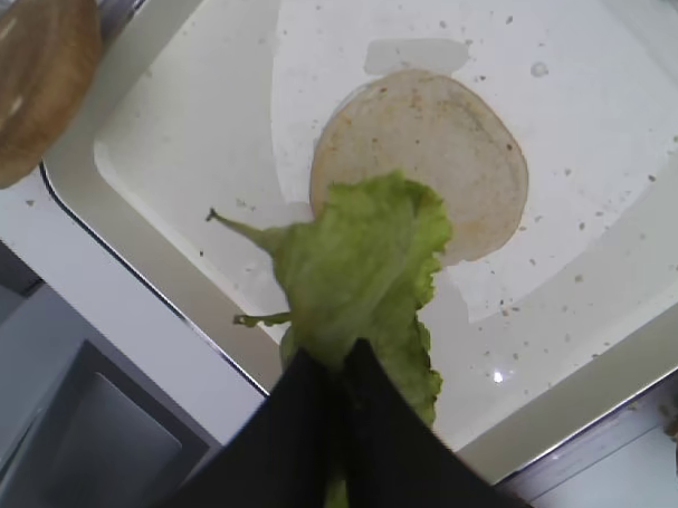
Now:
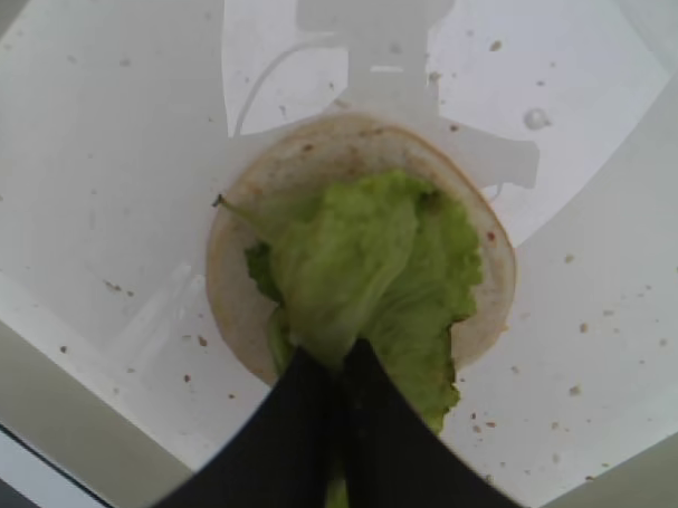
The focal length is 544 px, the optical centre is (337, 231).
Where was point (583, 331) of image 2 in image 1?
[582, 228]
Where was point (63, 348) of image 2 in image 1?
[201, 253]
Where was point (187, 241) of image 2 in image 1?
[294, 167]
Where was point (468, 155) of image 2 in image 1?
[493, 97]
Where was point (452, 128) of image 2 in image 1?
[481, 78]
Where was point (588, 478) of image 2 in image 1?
[594, 355]
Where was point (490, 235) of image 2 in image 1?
[509, 146]
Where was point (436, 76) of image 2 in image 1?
[469, 42]
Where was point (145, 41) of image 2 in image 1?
[276, 26]
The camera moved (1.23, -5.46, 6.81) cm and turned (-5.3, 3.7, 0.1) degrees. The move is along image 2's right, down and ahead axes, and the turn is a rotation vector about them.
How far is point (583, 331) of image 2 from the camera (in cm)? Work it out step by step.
Match in image 1: (582, 228)
Lens distortion: small
Without the rotation = (582, 228) rotated by (5.3, -3.7, -0.1) degrees = (542, 178)
Disparity in y = 178 - 331 = -153 px
Pixels from centre = 178 - 231 = -53 px
Depth = (focal length * move down - pixels from centre * move ahead) / disparity = (544 * (-5.46) - (-53) * 6.81) / (-153) = (-2970.24 - (-360.93)) / (-153) = -2609.31 / (-153) = 17.1 cm
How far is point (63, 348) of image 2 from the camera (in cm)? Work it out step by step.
Match in image 1: (201, 253)
Lens distortion: small
Without the rotation = (201, 253) rotated by (5.3, -3.7, -0.1) degrees = (163, 203)
Disparity in y = 203 - 348 = -145 px
Pixels from centre = 203 - 231 = -28 px
Depth = (focal length * move down - pixels from centre * move ahead) / disparity = (544 * (-5.46) - (-28) * 6.81) / (-145) = (-2970.24 - (-190.68)) / (-145) = -2779.56 / (-145) = 19.2 cm
